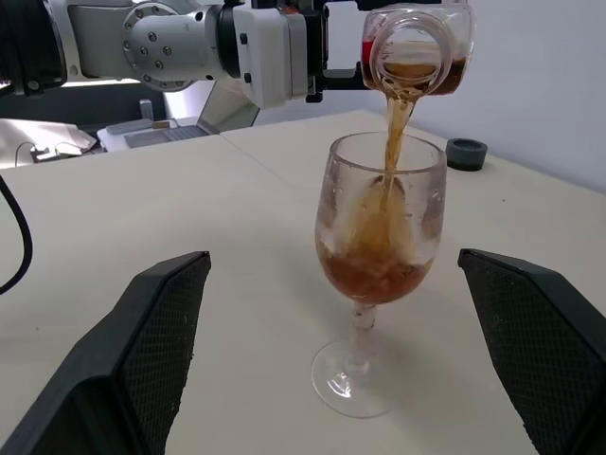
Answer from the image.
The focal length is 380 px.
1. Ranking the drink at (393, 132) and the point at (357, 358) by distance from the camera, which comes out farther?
point at (357, 358)
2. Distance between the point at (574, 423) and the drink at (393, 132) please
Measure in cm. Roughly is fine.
15
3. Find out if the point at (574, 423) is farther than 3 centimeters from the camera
yes
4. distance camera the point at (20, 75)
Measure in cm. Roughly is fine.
23
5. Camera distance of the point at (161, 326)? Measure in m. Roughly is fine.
0.07
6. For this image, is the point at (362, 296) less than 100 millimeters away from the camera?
no
